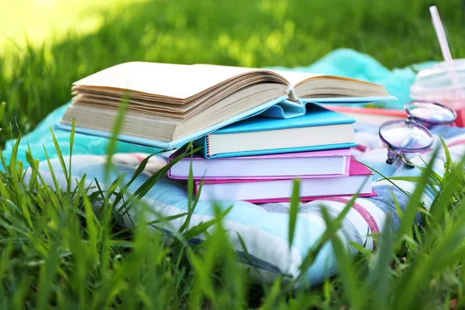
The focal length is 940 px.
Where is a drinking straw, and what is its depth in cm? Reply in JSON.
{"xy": [444, 45], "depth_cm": 108.3}
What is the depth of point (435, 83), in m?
1.13
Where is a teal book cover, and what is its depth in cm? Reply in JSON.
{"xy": [280, 124], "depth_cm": 85.5}
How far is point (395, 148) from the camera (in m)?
1.00
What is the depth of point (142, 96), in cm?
85.4
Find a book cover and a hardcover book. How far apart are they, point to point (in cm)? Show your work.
Book cover: pixel (263, 166), depth ~ 85.7 cm
Hardcover book: pixel (195, 99), depth ~ 82.8 cm
Difference in the image plane ~ 8.5 cm
Depth difference = 85.7 - 82.8 = 2.9 cm
Straight-line distance = sqrt(difference in the image plane**2 + depth difference**2) = sqrt(8.5**2 + 2.9**2) = 9.0 cm
